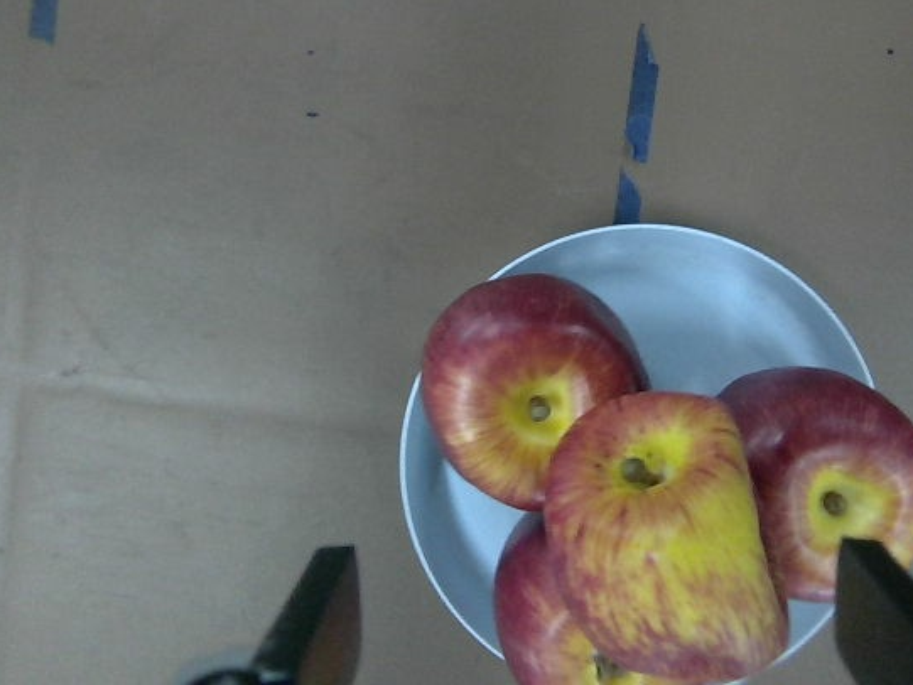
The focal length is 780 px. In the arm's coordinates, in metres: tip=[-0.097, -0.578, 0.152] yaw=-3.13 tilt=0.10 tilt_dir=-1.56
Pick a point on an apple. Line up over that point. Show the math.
Apple: at (650, 512)
Going straight down, the gripper lands at: (585, 520)
Error right in the image ≈ 0.015 m
Error up in the image ≈ 0.003 m
Image right, in the arm's axes = (cos(yaw), sin(yaw)) = (cos(-3.13), sin(-3.13)) = (-1.000, -0.012)
Image up, in the arm's axes = (-sin(yaw), cos(yaw)) = (0.012, -1.000)
Move = error right × image right + error up × image up = 0.015 × (-1.000, -0.012) + 0.003 × (0.012, -1.000) = (-0.015, -0.003) m
Goal = tip + move = (-0.097, -0.578) + (-0.015, -0.003) = (-0.112, -0.581) m
Length of the move = √((-0.015)² + (-0.003)²) = 0.015 m
Lined up before the move (within 0.02 m)? 0.015 < 0.02, so yes
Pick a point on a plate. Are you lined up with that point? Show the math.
Plate: at (713, 312)
Going straight down, the gripper lands at: (585, 520)
Error right in the image ≈ 0.058 m
Error up in the image ≈ 0.046 m
Image right, in the arm's axes = (cos(yaw), sin(yaw)) = (cos(-3.13), sin(-3.13)) = (-1.000, -0.012)
Image up, in the arm's axes = (-sin(yaw), cos(yaw)) = (0.012, -1.000)
Move = error right × image right + error up × image up = 0.058 × (-1.000, -0.012) + 0.046 × (0.012, -1.000) = (-0.057, -0.047) m
Goal = tip + move = (-0.097, -0.578) + (-0.057, -0.047) = (-0.154, -0.625) m
Length of the move = √((-0.057)² + (-0.047)²) = 0.074 m
Lined up (within 0.02 m)? 0.074 ≥ 0.02, so no
